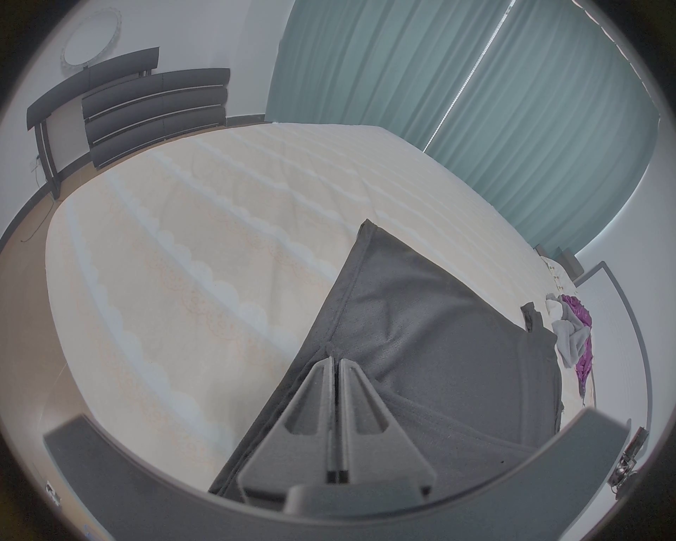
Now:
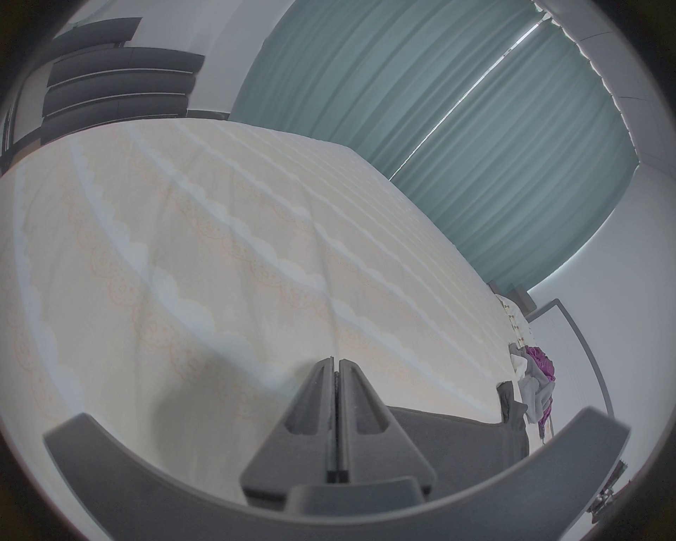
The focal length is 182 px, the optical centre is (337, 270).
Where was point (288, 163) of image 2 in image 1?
[336, 147]
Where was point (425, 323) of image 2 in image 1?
[441, 235]
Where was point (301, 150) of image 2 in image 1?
[341, 136]
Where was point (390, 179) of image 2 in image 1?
[424, 150]
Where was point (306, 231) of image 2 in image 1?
[356, 181]
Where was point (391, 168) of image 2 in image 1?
[423, 140]
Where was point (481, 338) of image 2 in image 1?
[505, 269]
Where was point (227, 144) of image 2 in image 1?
[295, 140]
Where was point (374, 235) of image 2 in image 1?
[402, 186]
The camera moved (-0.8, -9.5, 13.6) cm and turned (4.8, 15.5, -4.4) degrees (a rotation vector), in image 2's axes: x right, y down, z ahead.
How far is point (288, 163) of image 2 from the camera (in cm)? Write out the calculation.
In image 1: (336, 147)
Lens distortion: too large to triangulate
Estimated depth ≈ 28.8 cm
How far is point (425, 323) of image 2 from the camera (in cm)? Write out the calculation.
In image 1: (441, 235)
Lens distortion: too large to triangulate
Estimated depth ≈ 22.0 cm
